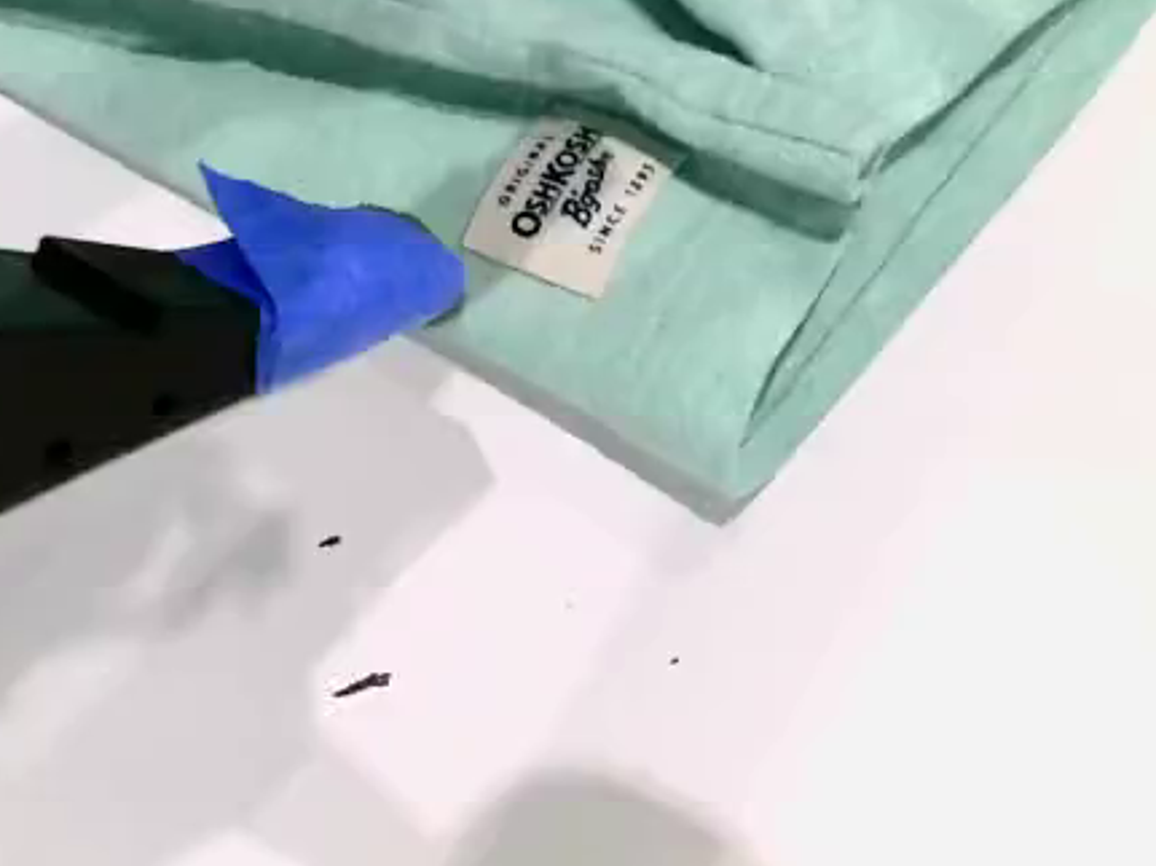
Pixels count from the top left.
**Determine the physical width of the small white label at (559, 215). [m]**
approximately 0.019 meters

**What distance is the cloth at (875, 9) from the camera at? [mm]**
approximately 147 millimeters

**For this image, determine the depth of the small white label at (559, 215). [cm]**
approximately 14.9 centimeters

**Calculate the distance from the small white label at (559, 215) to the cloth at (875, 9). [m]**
approximately 0.049 meters

